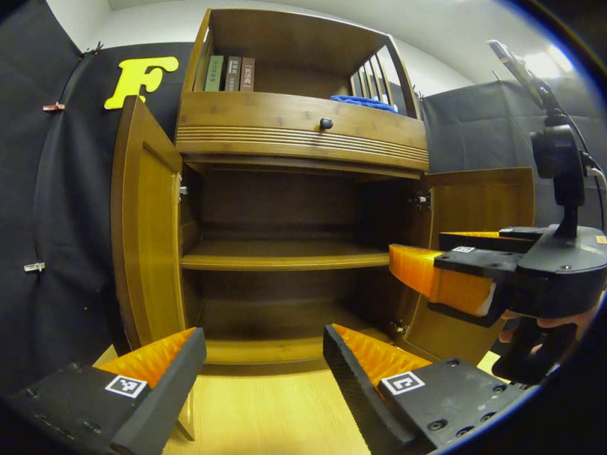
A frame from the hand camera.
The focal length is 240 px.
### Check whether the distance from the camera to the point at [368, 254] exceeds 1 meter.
No

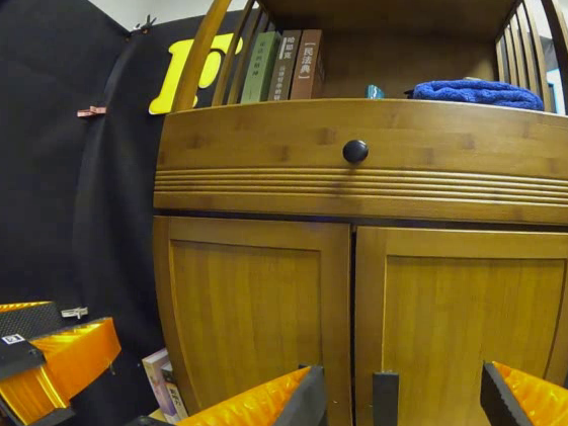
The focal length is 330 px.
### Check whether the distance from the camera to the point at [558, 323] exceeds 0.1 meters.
Yes

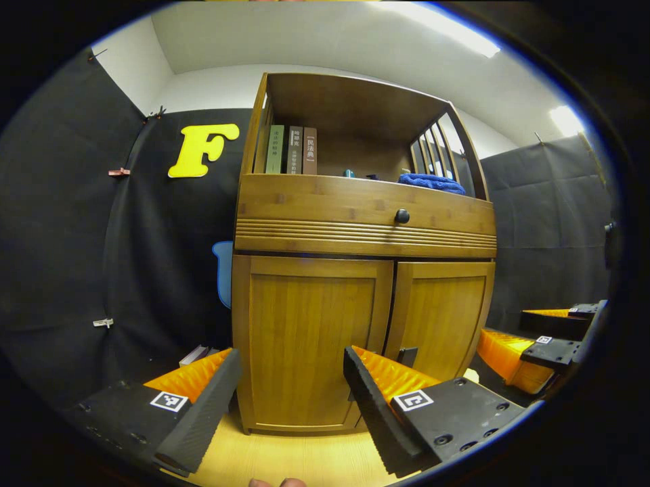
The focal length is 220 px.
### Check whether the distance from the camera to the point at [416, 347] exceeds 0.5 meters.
No

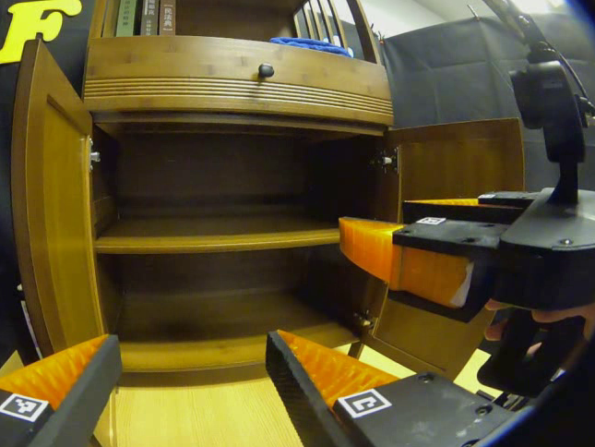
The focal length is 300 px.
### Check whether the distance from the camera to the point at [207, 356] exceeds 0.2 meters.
Yes

